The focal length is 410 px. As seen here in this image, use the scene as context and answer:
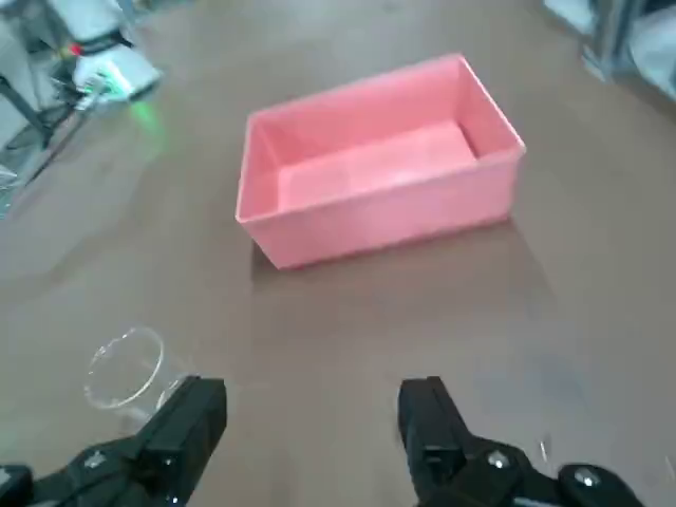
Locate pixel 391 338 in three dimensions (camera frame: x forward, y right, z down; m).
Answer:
(0.431, 0.053, 0.085)

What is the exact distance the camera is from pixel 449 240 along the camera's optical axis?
1.629ft

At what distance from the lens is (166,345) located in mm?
501

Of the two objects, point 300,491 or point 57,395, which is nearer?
point 300,491

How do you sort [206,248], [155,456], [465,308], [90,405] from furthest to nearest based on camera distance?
1. [206,248]
2. [90,405]
3. [465,308]
4. [155,456]

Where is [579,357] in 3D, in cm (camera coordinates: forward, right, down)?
(37.0, 21.7, 9.1)

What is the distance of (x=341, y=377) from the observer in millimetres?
416

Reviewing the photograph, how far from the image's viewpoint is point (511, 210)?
50.2 centimetres

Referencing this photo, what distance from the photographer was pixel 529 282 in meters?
0.432

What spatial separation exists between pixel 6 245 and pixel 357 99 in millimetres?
685

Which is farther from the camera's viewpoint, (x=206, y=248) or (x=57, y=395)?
(x=206, y=248)

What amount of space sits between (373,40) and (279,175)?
0.475 m

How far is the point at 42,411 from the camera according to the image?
0.482m

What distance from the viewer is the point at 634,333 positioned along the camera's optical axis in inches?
14.65

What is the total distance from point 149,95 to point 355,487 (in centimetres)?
106.3

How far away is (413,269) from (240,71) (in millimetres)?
777

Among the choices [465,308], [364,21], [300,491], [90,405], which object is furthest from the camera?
[364,21]

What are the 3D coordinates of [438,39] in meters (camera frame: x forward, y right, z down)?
(0.850, 0.204, -0.457)

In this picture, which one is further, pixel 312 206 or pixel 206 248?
pixel 206 248

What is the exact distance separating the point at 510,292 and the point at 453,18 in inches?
29.03

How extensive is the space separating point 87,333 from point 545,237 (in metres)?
0.596

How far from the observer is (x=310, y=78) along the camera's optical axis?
87.9 centimetres

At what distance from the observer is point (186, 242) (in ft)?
2.035
